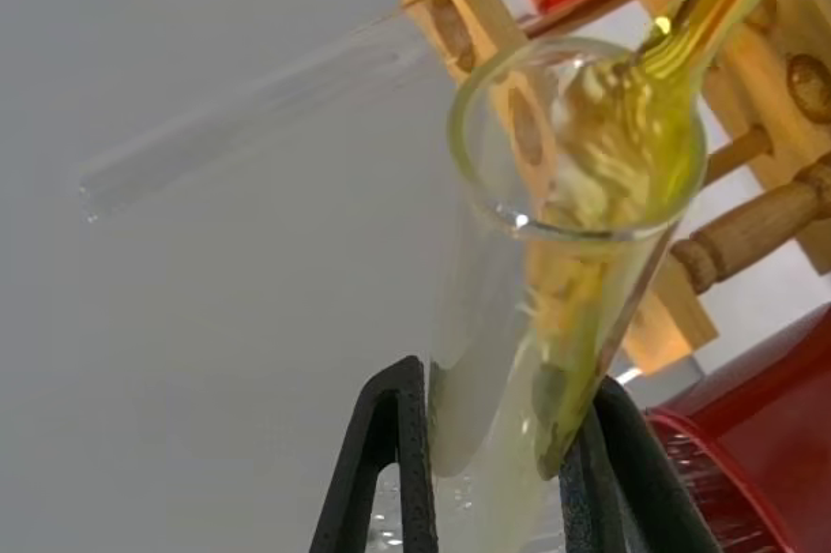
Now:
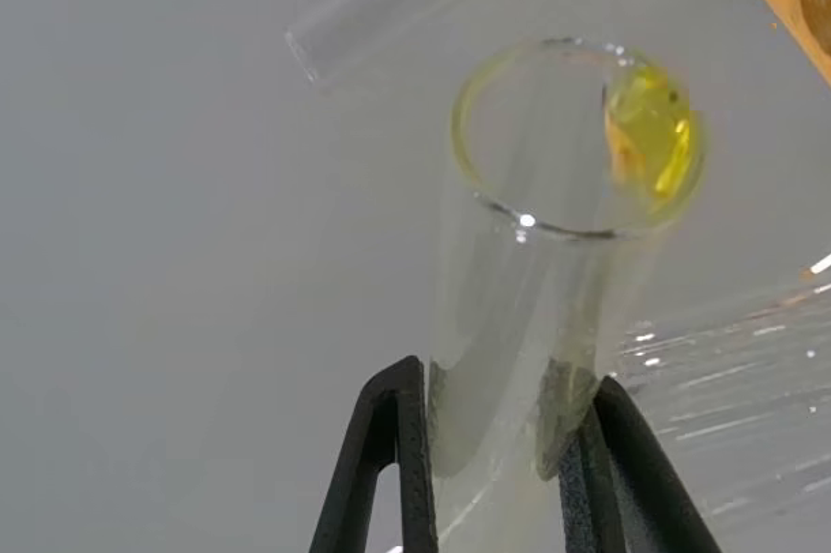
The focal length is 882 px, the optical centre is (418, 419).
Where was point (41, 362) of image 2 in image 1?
out of view
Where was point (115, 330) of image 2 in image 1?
out of view
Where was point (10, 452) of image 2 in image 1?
out of view
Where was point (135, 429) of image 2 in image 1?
out of view
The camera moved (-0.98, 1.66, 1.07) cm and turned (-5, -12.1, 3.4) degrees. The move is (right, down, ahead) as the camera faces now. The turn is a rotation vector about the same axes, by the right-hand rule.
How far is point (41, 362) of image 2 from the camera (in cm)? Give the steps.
Same point in image 1: out of view, so can't triangulate
Depth ≈ 45.0 cm
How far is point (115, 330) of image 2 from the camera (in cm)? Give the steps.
Same point in image 1: out of view, so can't triangulate
Depth ≈ 44.4 cm
